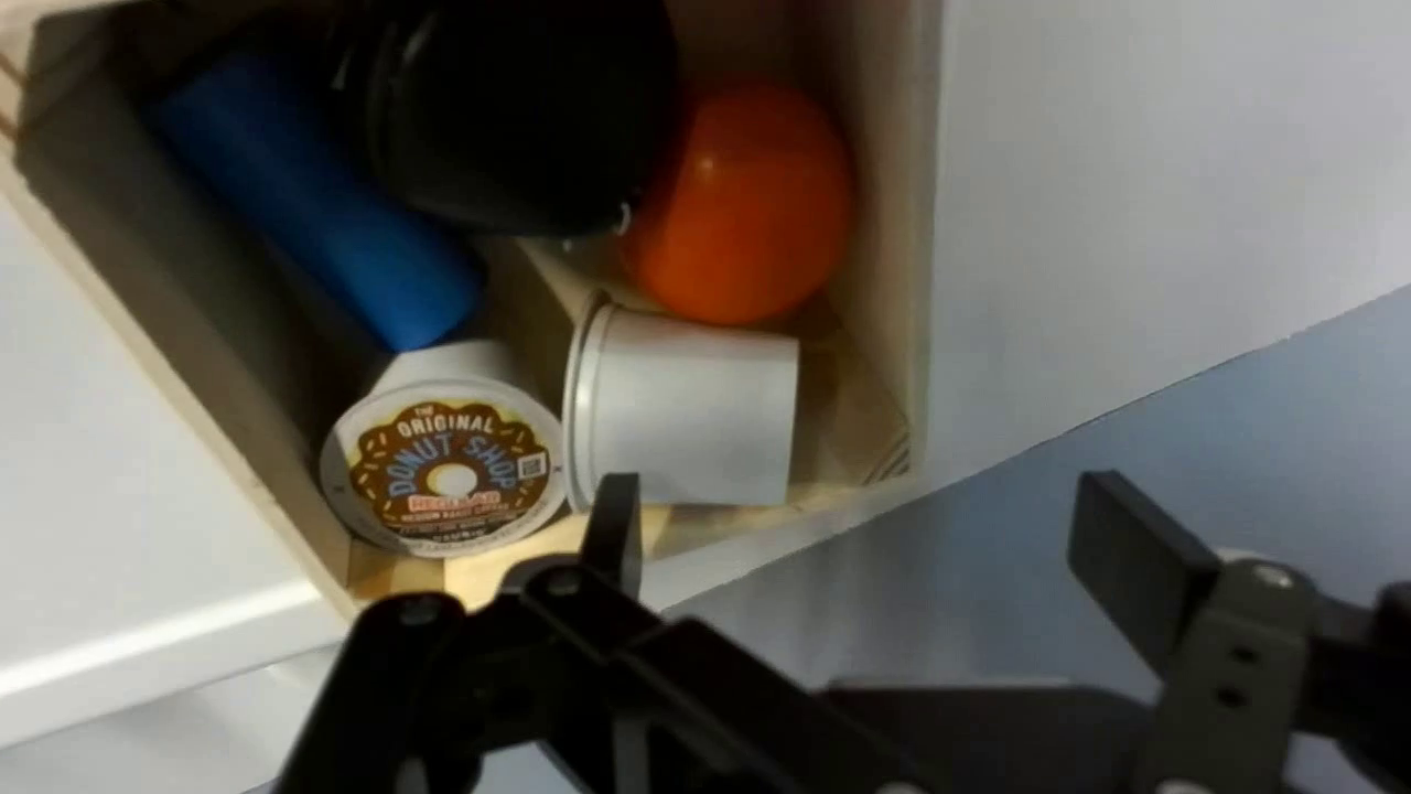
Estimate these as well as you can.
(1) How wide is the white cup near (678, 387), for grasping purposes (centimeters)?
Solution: Best guess: 4.7 cm.
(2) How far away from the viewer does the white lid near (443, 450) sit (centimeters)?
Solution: The camera is 16.5 cm from the white lid near (443, 450).
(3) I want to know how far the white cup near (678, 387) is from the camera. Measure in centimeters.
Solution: Its depth is about 16.6 cm.
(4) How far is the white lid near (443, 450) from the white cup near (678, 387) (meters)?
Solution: Estimated: 0.050 m.
